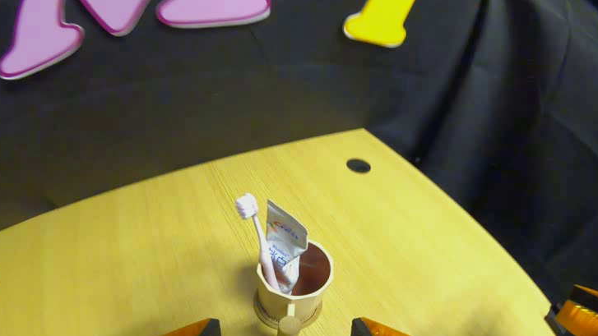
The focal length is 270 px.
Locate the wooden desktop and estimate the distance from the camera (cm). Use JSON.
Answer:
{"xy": [109, 277], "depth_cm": 28.5}

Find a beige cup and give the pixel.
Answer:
[297, 292]

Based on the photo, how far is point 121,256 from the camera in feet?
1.04

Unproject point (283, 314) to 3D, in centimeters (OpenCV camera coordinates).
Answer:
(-1.6, 17.7, 24.1)

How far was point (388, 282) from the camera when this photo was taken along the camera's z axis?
336 millimetres

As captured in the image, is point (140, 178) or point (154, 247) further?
point (140, 178)

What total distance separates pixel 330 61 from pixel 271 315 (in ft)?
1.56

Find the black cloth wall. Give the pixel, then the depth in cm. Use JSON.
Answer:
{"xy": [224, 97], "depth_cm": 41.1}

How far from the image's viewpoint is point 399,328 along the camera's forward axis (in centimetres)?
27.0

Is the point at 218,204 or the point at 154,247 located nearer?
the point at 154,247

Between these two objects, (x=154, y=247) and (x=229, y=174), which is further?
(x=229, y=174)

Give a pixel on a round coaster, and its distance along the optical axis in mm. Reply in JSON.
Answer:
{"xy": [262, 313], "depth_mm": 278}

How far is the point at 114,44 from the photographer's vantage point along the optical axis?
245mm

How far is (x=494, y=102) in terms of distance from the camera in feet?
1.81

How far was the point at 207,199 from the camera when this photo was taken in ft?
1.48

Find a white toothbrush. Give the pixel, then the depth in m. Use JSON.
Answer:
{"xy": [247, 205], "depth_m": 0.213}

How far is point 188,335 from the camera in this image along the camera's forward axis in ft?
0.31

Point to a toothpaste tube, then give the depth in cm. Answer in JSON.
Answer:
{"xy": [286, 237], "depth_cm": 23.2}

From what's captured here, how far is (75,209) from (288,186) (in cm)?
44.6

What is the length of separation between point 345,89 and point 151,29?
0.39 m

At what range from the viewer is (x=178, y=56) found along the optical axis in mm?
314

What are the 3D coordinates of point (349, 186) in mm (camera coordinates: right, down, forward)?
(101, 42, 522)

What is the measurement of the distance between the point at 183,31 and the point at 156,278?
1.285ft
